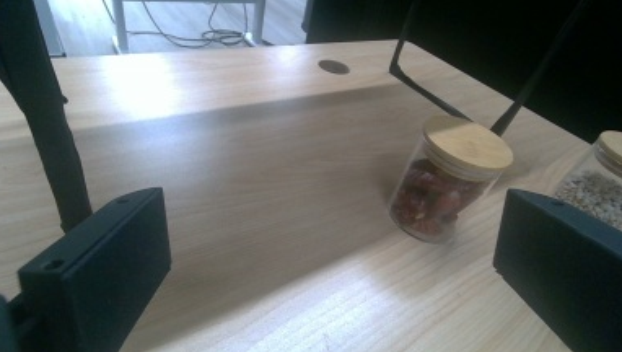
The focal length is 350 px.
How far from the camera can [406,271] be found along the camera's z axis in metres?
0.254

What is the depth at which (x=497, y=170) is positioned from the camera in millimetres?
229

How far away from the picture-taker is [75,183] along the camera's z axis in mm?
164

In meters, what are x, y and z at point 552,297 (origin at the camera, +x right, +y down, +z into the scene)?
(0.054, 0.027, 0.079)

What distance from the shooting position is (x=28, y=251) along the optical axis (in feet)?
0.665

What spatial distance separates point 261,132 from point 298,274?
0.162 m

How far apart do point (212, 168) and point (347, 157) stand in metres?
0.130

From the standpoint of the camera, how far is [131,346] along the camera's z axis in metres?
0.178

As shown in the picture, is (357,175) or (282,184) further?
(357,175)

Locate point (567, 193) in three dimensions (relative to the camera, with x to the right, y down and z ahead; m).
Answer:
(0.241, 0.016, 0.337)

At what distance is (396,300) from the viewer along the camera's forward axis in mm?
233

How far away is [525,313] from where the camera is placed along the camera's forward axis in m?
0.248

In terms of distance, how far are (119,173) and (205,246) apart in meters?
0.097

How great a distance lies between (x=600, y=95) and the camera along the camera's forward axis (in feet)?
1.985

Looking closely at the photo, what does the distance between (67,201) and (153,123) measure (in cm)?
17.1

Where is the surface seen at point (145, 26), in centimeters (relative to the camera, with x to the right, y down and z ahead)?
(-88.3, -79.5, 186.4)

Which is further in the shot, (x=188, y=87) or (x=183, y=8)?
(x=183, y=8)

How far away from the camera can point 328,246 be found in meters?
0.257

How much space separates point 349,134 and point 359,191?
0.089 metres

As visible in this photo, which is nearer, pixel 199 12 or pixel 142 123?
pixel 142 123

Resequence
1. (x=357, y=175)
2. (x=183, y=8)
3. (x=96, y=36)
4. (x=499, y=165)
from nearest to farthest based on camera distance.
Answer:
(x=499, y=165) < (x=357, y=175) < (x=96, y=36) < (x=183, y=8)

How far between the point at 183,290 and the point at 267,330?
0.055m

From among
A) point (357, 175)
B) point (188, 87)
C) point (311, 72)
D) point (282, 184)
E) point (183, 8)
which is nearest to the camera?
point (282, 184)
